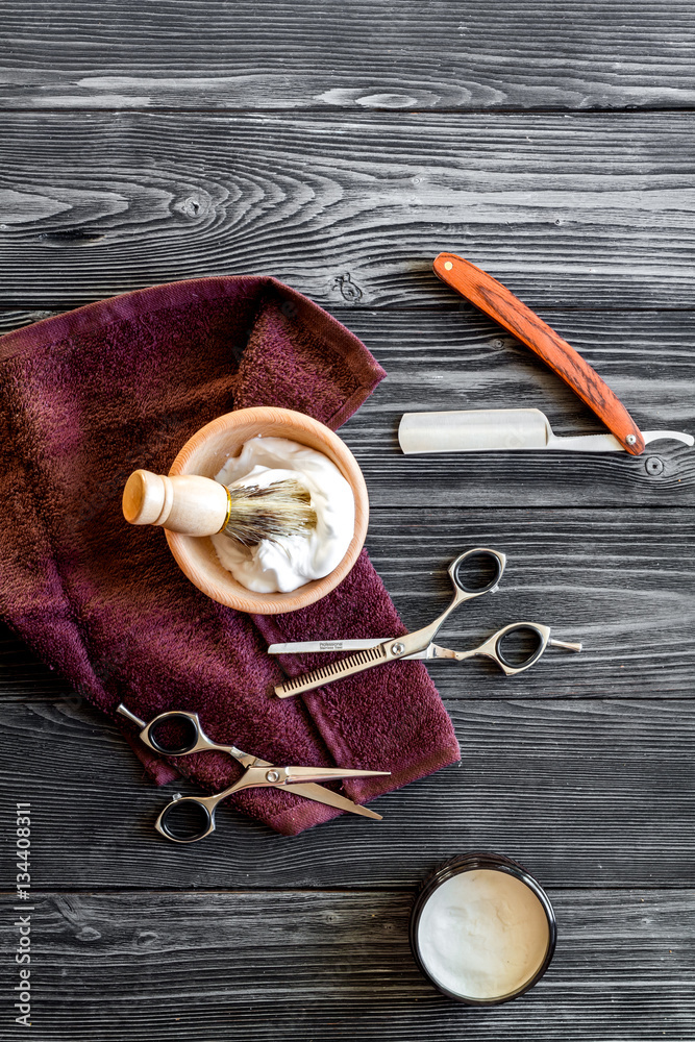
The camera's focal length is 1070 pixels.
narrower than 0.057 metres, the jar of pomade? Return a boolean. False
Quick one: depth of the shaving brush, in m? Approximately 0.527 metres.
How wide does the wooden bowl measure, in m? Probably around 0.106 metres.
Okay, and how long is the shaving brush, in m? About 0.095 metres, I think.
